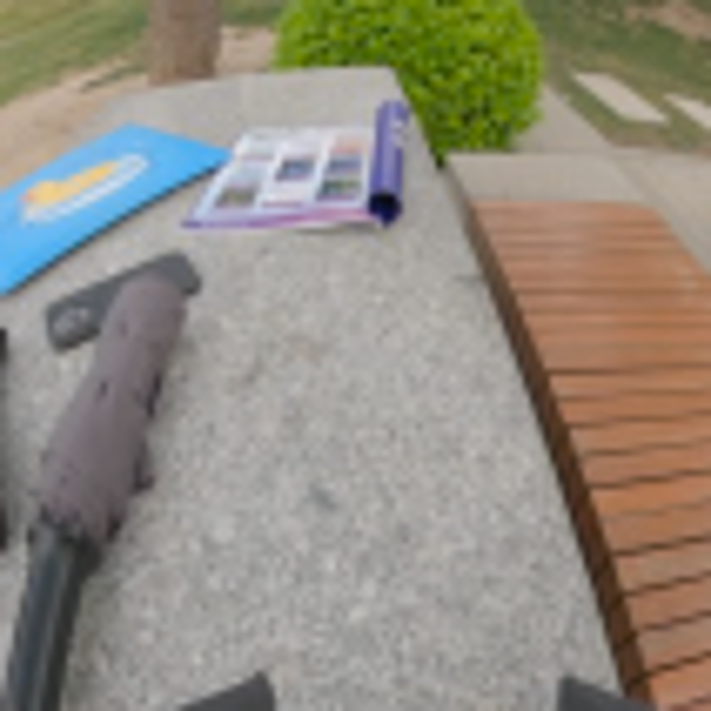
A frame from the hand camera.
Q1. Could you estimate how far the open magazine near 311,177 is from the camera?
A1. 25.9 in

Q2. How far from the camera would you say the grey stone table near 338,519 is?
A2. 13.3 in

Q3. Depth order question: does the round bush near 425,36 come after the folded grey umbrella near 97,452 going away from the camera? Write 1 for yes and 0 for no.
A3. 1

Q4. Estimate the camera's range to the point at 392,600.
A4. 11.7 in

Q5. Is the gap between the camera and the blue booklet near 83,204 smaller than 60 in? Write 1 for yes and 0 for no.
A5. 1

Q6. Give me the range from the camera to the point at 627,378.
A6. 35.9 in

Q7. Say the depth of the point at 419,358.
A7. 17.3 in

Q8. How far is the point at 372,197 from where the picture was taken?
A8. 24.0 in

